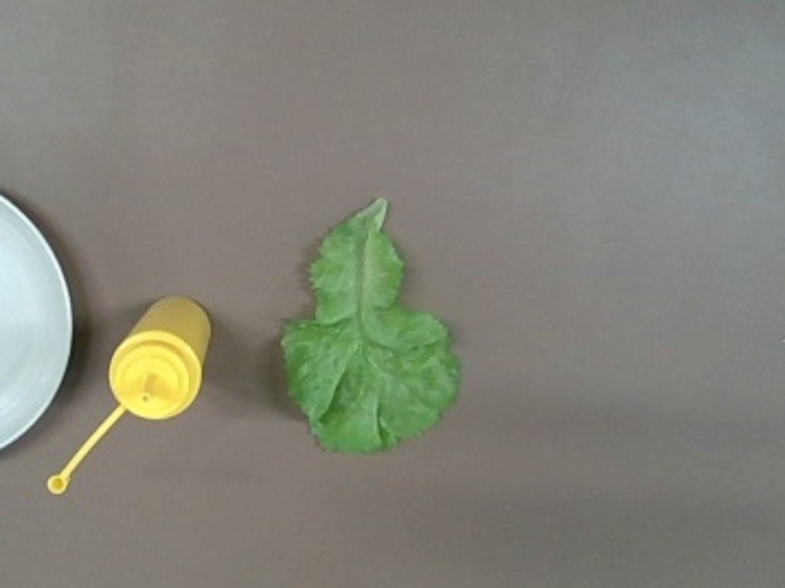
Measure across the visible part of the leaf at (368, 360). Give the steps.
Real size ≈ 14.0 cm
Edges: (318, 253), (405, 437)
Size in pixels = √((405 - 318)² + (437 - 253)²) = 204 px
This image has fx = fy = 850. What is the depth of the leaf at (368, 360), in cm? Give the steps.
Depth = focal length × real size / size in pixels = 850 × 14.0 / 204 = 58.3 cm
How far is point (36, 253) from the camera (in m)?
0.555
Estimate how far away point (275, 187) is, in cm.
56.6
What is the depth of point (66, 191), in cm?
56.4
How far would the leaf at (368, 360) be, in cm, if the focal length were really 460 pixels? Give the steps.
Depth = focal length × real size / size in pixels = 460 × 14.0 / 204 = 31.6 cm
